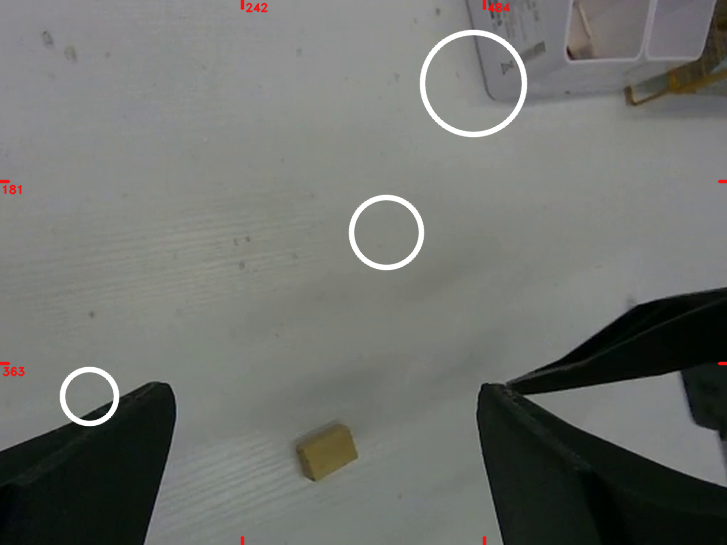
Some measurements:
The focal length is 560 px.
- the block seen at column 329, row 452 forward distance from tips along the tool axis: 73 mm
